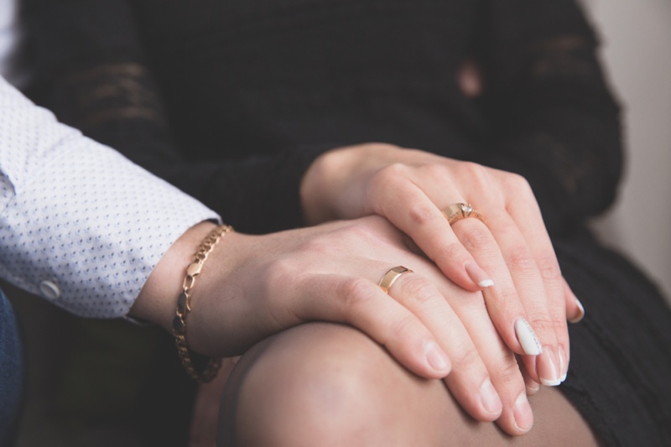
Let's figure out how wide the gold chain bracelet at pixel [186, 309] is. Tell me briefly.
Somewhere near 0.6 cm.
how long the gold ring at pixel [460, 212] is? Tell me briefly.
Maybe 1.9 cm.
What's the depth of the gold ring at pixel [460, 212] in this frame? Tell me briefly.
About 44.2 cm from the camera.
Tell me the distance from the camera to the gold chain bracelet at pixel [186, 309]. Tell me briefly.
Somewhere near 42.9 cm.
